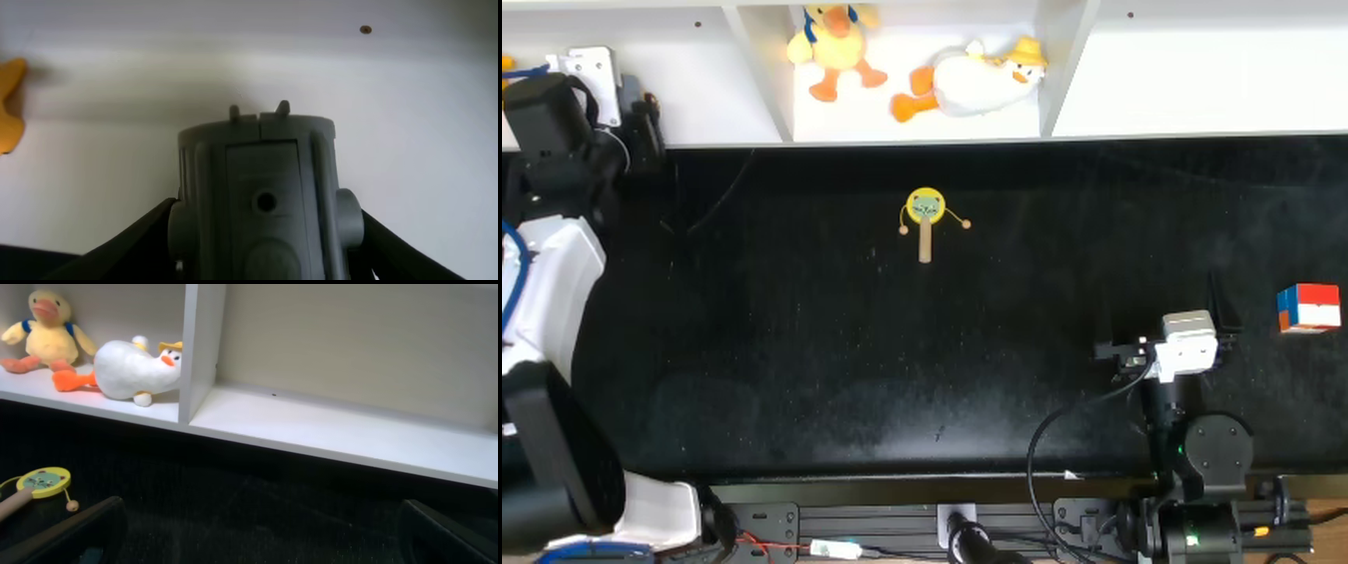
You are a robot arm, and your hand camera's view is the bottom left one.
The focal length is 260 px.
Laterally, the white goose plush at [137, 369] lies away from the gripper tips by fourteen centimetres to the left.
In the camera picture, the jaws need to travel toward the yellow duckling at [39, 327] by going up.
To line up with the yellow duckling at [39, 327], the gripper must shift left.
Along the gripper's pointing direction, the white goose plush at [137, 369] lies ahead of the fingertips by twenty-three centimetres.
